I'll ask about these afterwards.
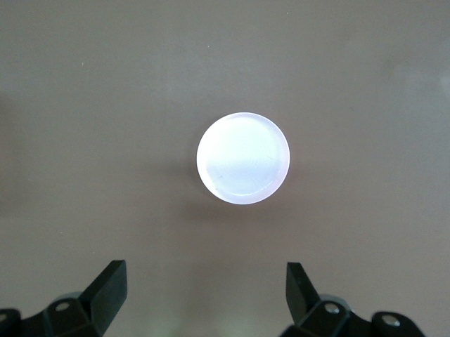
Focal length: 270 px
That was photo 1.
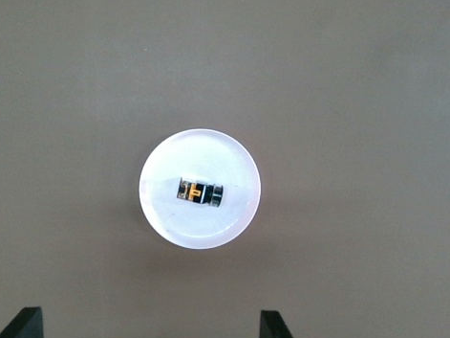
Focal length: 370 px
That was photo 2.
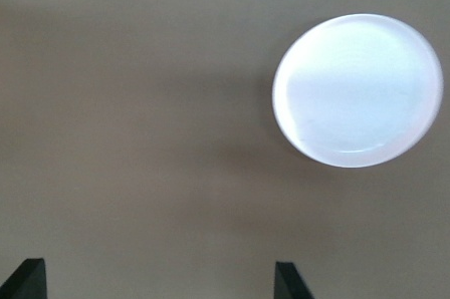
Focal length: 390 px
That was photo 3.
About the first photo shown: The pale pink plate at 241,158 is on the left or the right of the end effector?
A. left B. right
B. right
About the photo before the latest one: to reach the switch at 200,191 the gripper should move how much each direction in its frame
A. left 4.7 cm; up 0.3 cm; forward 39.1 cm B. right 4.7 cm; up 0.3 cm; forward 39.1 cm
B. right 4.7 cm; up 0.3 cm; forward 39.1 cm
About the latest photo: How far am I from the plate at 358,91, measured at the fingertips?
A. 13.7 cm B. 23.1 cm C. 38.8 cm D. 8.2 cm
C. 38.8 cm
